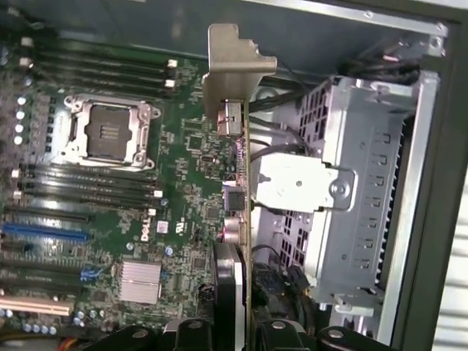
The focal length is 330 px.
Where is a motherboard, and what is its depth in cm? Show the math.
Pixel: (98, 163)
Edges: (97, 332), (98, 45)
Size in the image = sqrt((98 - 97)^2 + (332 - 45)^2) = 287 px
True size: about 31.3 cm
Depth = focal length * true size / size in the image = 330 * 31.3 / 287 = 36.0 cm
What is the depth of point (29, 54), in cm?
33.0
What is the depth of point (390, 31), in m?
0.221
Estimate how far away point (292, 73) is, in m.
0.345
